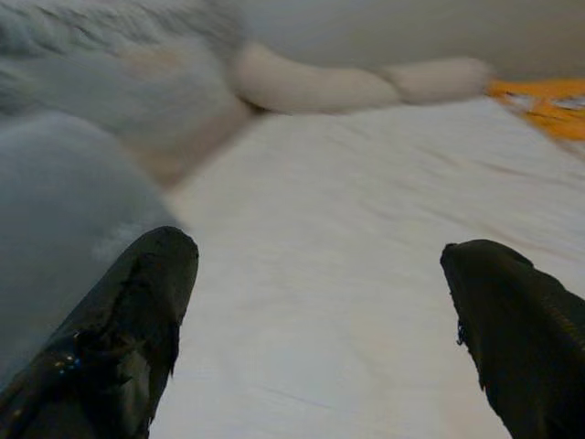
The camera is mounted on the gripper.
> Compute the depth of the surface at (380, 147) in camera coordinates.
Around 80.8 cm.
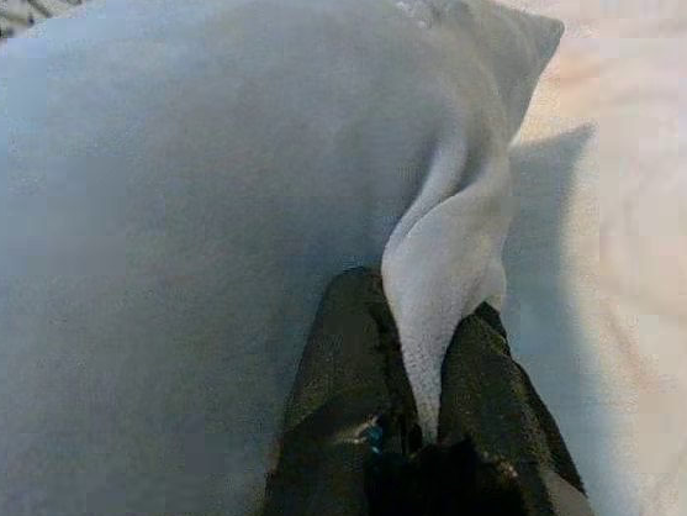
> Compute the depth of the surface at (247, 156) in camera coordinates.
Around 9.5 cm.
